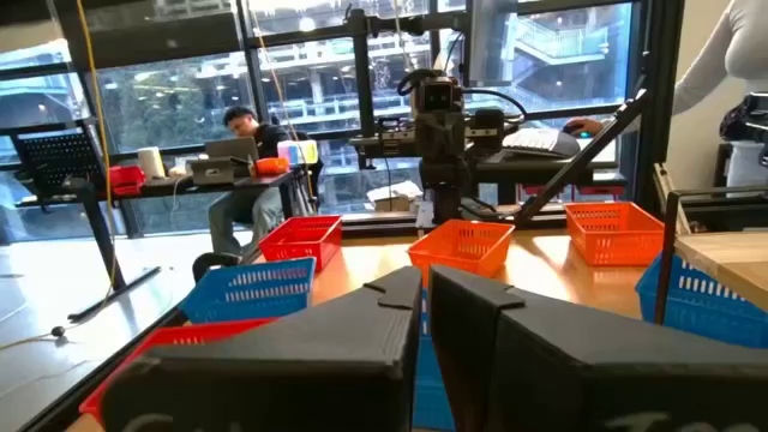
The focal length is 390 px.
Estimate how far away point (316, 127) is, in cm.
325.8
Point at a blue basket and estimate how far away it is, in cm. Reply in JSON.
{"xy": [249, 292], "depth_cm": 56.9}
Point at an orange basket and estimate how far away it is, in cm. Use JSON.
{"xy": [609, 245], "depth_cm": 57.9}
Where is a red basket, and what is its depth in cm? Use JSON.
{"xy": [190, 335], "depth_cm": 40.7}
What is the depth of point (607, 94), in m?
3.337
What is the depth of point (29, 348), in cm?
213.2
